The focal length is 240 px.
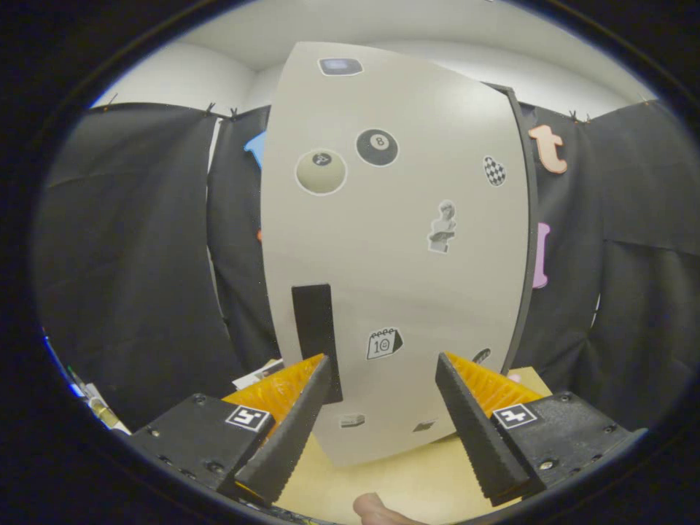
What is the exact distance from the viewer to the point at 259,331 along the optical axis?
3.102ft

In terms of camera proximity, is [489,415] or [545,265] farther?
[545,265]

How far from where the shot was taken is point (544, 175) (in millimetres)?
653

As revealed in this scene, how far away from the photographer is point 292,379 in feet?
0.394

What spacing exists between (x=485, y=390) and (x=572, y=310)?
1.108 m

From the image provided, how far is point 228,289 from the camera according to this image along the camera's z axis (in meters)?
0.952

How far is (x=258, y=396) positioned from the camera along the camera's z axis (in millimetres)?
95

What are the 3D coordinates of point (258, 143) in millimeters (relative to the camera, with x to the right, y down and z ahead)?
(-422, -600, 853)

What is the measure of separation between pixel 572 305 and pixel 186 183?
1.799 meters

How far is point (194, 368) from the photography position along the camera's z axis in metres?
0.763

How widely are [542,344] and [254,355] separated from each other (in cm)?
138.2

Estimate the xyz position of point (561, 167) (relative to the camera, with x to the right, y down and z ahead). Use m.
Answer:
(0.890, -0.488, 0.606)

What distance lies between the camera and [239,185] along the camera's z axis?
0.884 metres

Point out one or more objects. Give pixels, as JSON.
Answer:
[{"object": "shoe cabinet door", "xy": [405, 247]}]

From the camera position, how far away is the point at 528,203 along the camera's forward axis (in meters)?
0.281

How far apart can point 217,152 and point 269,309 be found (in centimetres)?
87.3

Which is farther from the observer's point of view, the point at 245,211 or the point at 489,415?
the point at 245,211
